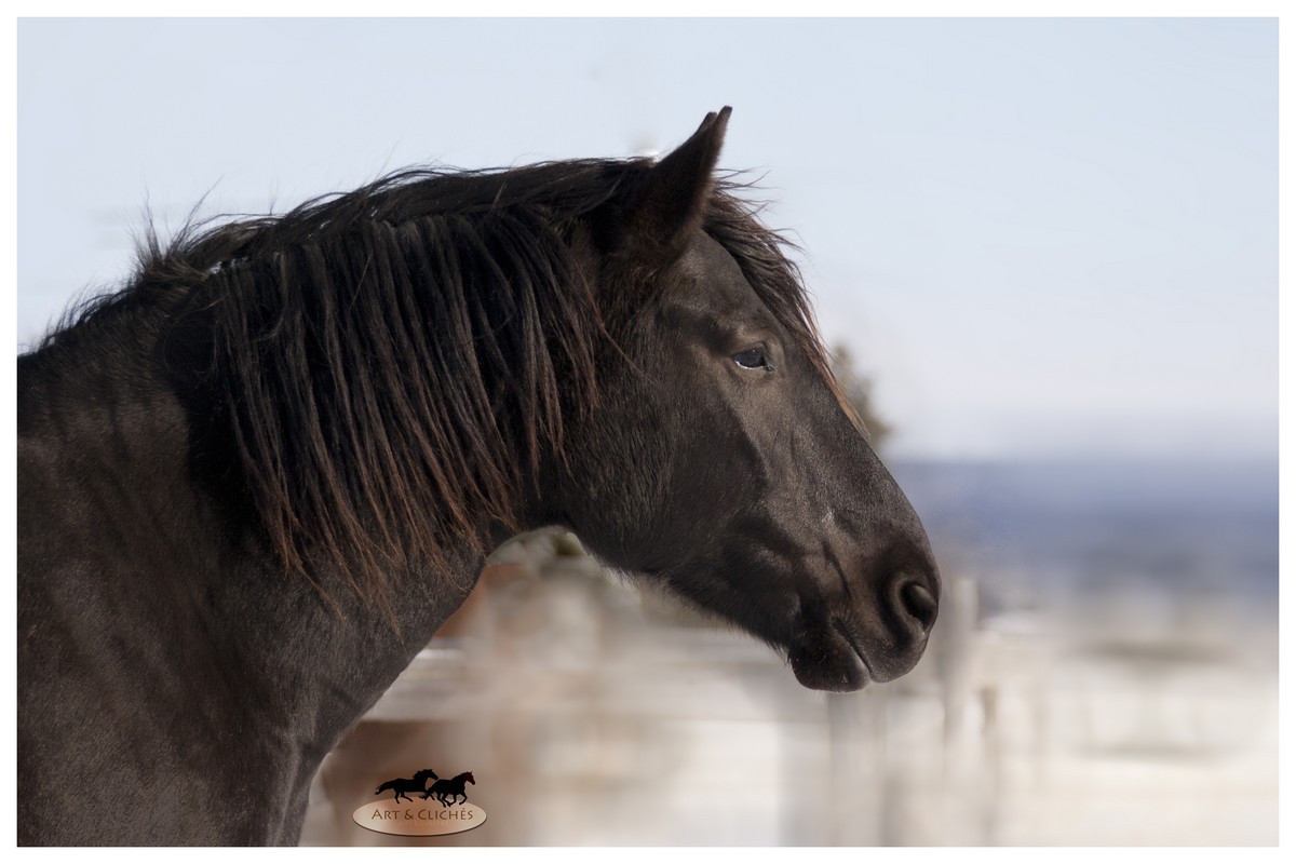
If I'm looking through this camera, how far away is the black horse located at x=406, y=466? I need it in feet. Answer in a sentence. The estimated depth of the black horse located at x=406, y=466 from the camera is 4.8 feet.
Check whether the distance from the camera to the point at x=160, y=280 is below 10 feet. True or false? True.
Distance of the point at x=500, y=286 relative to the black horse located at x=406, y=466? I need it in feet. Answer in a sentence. The black horse located at x=406, y=466 and the point at x=500, y=286 sit about 0.7 feet from each other.
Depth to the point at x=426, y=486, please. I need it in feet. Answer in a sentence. The estimated depth of the point at x=426, y=486 from the camera is 4.8 feet.
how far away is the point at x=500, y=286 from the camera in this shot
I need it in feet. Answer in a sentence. The camera is separated from the point at x=500, y=286 by 4.9 feet.
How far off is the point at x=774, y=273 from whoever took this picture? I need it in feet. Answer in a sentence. From the viewpoint of this photo, the point at x=774, y=273 is 5.5 feet away.
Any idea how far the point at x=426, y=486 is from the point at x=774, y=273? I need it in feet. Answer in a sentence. Taking depth into account, the point at x=426, y=486 and the point at x=774, y=273 are 1.7 feet apart.
